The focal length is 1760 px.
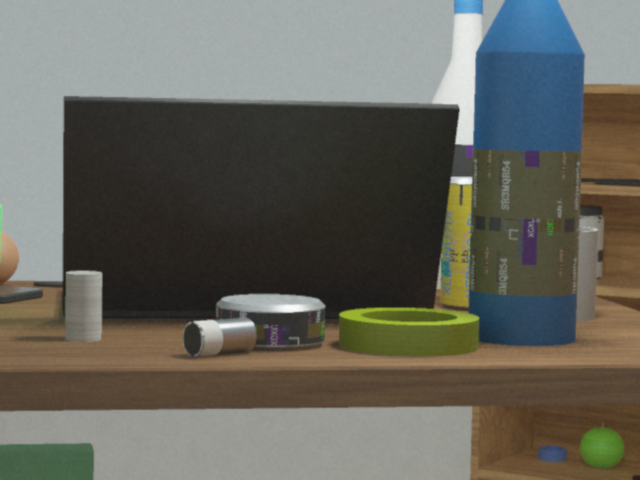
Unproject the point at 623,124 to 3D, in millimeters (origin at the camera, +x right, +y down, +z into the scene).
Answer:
(532, -202, 3079)

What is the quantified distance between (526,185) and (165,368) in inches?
13.18

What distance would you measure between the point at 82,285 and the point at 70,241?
11.8 cm

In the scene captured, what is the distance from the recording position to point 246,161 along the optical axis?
145.6 cm

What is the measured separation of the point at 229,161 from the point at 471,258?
0.215m

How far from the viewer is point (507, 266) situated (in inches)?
54.88

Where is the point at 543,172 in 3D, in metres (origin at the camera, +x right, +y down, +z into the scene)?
(0.176, -0.053, 1.385)

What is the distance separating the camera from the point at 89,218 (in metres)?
1.466

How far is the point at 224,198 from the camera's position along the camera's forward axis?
4.827ft

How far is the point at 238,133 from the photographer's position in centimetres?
144.2

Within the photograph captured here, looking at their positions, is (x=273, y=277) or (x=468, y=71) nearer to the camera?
(x=273, y=277)

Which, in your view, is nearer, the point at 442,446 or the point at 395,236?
the point at 395,236

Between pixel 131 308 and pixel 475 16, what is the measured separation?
52.2cm

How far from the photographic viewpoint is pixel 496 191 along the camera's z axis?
1.395 meters

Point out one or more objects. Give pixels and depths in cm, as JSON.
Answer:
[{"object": "can", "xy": [278, 320], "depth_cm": 133.2}, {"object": "cylinder", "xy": [83, 306], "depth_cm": 136.6}]

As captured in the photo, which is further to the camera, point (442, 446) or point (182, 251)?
point (442, 446)

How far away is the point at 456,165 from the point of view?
1.795 meters

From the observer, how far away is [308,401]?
1.263 metres
